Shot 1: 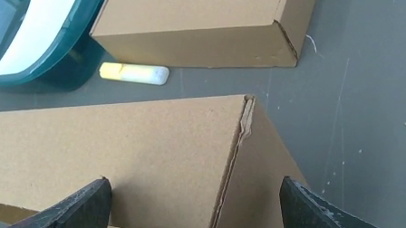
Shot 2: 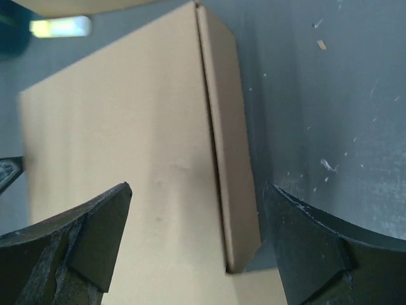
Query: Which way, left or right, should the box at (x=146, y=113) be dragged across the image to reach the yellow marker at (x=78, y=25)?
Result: left
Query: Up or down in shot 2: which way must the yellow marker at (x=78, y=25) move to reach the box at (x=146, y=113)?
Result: down
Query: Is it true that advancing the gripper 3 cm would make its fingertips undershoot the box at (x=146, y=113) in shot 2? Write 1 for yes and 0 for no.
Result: 1
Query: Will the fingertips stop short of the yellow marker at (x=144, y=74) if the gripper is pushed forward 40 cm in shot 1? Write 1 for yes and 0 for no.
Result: 0
